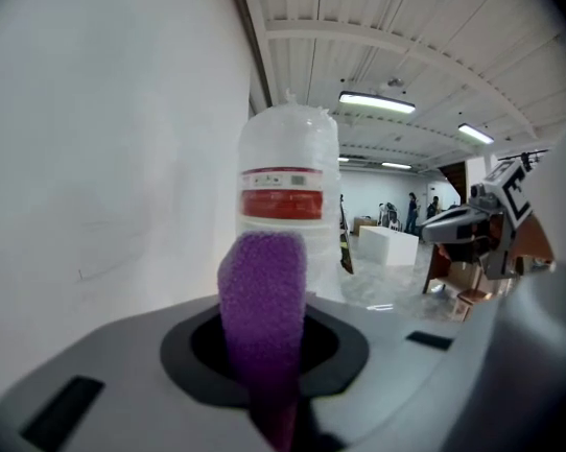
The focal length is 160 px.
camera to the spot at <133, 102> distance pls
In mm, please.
Around 211 millimeters.
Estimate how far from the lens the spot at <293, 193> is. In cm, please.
Around 29.9 centimeters.
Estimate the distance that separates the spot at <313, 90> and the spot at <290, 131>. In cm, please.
Around 244.5 centimeters.
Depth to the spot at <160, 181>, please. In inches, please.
Around 14.5 inches.
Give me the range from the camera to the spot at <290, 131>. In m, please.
Around 0.284 meters.
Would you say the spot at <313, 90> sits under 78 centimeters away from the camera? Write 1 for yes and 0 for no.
0
